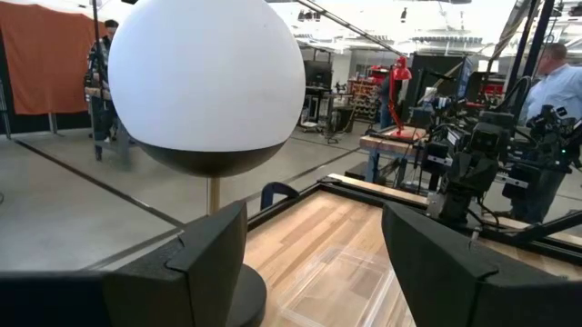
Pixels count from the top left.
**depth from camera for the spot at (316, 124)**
The spot at (316, 124) sits about 539.0 centimetres away.

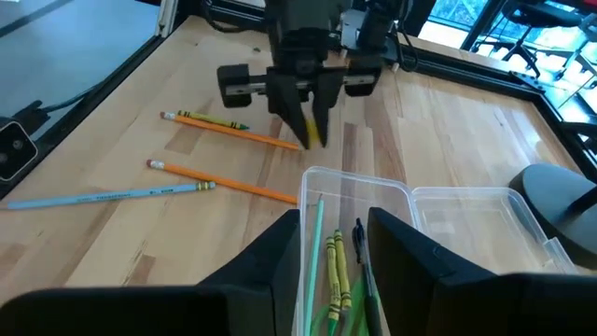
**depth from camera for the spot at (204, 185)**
The spot at (204, 185) sits about 32.2 centimetres away.

